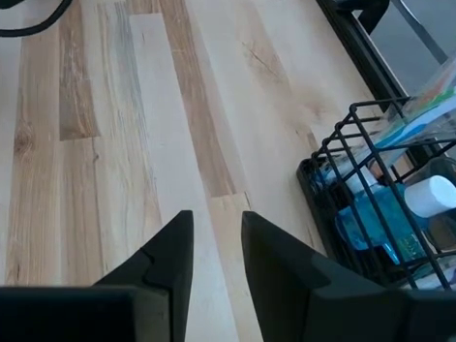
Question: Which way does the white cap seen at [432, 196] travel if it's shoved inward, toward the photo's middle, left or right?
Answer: left

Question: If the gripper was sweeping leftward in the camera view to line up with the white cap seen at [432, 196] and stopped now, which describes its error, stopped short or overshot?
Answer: overshot

